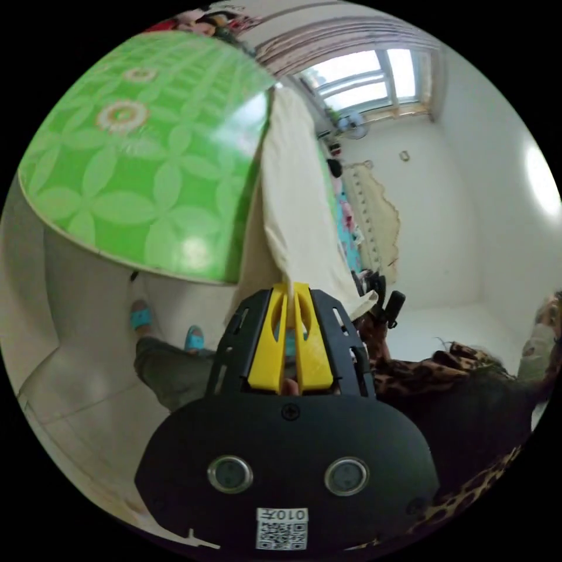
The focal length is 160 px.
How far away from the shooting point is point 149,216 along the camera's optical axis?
0.124 meters

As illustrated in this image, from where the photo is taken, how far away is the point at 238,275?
216 mm

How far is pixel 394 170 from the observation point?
237.9cm

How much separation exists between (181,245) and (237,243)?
8.3 cm

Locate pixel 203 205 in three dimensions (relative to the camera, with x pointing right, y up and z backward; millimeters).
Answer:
(-101, 105, -180)

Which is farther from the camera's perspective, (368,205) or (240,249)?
(368,205)

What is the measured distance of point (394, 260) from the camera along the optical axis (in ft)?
10.130

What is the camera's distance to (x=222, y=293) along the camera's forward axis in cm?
130.6

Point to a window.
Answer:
[363,79]

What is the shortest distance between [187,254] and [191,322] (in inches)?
42.72

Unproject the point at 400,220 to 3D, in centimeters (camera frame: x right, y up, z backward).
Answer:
(242.9, 138.2, -273.7)

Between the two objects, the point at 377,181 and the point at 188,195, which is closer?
the point at 188,195

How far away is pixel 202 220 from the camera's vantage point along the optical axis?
17.9cm

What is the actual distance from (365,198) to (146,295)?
384.6cm

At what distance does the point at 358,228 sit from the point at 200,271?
3.542 m

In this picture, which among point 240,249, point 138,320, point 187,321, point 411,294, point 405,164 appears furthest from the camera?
point 411,294

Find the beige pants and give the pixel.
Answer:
(293, 199)

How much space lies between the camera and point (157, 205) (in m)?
0.130

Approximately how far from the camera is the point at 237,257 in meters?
0.219

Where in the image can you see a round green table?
(134,158)
